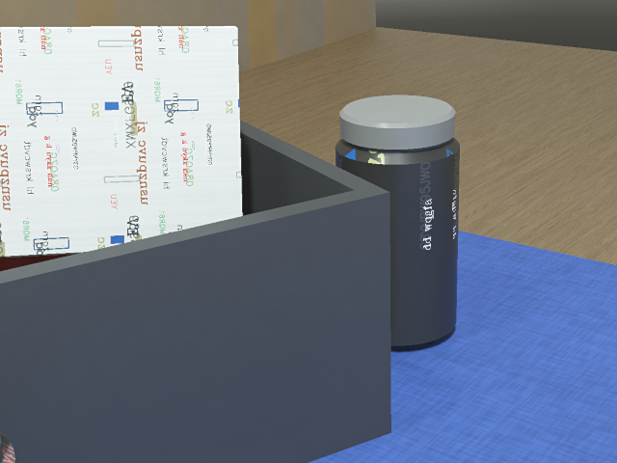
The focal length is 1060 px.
Estimate depth: pixel (332, 134).
(1) 147 inches
(2) 433 inches
(3) 302 inches
(4) 210 inches
1
Any idea how far the jar seen at (421, 204) is from pixel (17, 8)?
(1) 68 inches
(2) 35 inches
(3) 132 inches
3
Compare the depth of the jar seen at (421, 204) and pixel (25, 455). Which is farther?
(1) the jar seen at (421, 204)
(2) pixel (25, 455)
1
Between pixel (385, 177) and pixel (17, 8), which is at greater depth?
(1) pixel (385, 177)
(2) pixel (17, 8)
2
Depth estimate for pixel (331, 235), please.
(1) 10 inches
(2) 18 inches
2
Find the real distance, not the image one, between pixel (331, 235) and pixel (574, 342).
(1) 17 inches
(2) 80 inches
(3) 8 inches
(4) 37 inches
3
How far back from the lens is pixel (574, 342)?
(1) 14 inches
(2) 37 inches
(3) 23 inches
3
From where this photo was taken, how far away is pixel (410, 139)?
(1) 21 inches
(2) 34 inches
1
